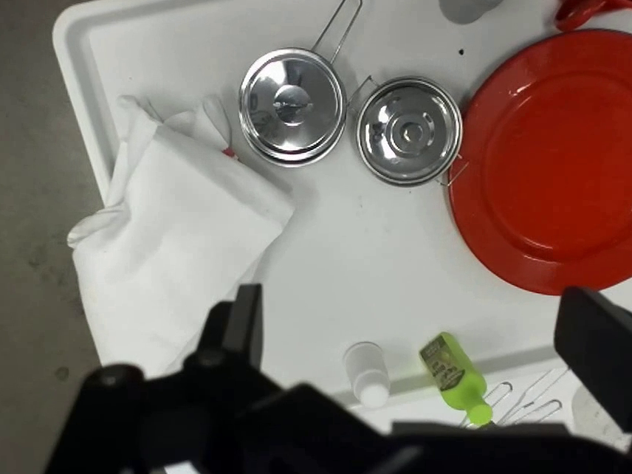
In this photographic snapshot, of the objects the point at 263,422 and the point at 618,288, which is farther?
the point at 618,288

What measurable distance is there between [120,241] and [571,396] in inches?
20.59

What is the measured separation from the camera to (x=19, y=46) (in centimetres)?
119.8

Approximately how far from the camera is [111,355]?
0.499m

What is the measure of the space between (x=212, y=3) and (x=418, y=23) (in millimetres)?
187

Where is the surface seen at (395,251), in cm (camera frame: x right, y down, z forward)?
(8.1, 1.5, 55.3)

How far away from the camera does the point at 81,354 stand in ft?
4.488

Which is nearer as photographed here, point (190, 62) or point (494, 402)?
point (190, 62)

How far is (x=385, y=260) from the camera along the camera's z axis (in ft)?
1.819

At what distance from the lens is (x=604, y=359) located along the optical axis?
0.135 m

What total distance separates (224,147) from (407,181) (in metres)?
0.170

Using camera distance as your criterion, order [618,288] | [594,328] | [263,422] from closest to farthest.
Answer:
[263,422]
[594,328]
[618,288]

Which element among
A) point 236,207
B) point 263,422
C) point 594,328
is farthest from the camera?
point 236,207

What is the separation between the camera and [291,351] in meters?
0.572

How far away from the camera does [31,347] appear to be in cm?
135.6

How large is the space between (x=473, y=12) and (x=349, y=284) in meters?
0.279

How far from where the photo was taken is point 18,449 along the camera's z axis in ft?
4.627

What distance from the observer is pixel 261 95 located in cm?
48.3

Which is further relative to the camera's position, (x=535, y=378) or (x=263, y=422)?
(x=535, y=378)

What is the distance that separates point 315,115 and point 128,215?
186 millimetres

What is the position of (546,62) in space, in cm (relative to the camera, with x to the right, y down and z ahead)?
(21.1, -16.0, 50.4)

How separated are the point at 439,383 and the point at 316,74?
317mm

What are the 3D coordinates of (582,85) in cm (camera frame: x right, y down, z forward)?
(25.1, -14.3, 51.7)
